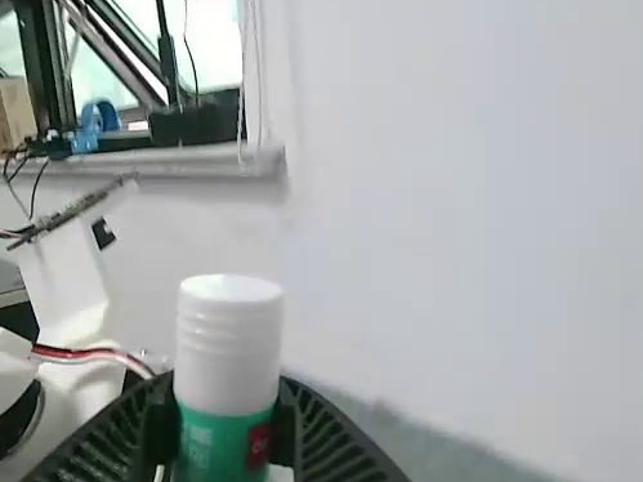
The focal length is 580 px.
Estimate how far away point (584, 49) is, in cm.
40.0
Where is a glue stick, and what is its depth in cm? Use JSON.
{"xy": [224, 387], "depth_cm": 11.4}
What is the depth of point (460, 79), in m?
0.47
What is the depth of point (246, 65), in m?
0.65
